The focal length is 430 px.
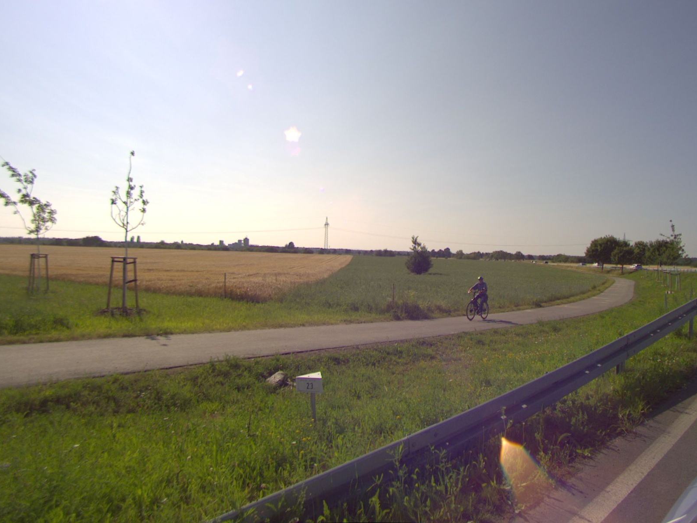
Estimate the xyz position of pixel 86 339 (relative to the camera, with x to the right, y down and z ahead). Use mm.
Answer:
(-5556, 1605, 9521)

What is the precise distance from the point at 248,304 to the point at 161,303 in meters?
3.19

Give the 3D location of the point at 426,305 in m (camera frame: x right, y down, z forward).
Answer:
(3.34, 1.81, 18.28)

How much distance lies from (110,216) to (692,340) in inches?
603

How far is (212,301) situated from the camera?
18606 millimetres

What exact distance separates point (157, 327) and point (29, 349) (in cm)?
297

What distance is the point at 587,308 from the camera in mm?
24433

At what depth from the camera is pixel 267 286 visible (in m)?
21.7

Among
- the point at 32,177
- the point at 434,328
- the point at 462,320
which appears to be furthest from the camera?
the point at 32,177

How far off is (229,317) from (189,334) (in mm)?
3031

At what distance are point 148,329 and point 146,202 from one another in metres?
5.32

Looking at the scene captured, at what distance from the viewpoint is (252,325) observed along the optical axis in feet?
40.4

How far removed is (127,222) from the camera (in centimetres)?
1446

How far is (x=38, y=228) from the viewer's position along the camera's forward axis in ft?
68.8

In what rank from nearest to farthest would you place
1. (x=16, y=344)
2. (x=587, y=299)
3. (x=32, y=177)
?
1. (x=16, y=344)
2. (x=32, y=177)
3. (x=587, y=299)

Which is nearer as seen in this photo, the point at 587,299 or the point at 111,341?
the point at 111,341

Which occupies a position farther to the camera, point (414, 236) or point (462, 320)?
point (414, 236)

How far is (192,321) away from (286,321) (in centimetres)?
264

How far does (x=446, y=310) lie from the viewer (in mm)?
19170

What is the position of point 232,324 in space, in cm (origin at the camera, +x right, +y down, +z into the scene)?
(-321, 168, 1225)

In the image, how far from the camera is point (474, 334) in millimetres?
11872

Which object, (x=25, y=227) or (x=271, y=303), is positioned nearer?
(x=271, y=303)

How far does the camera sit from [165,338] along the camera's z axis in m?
9.81
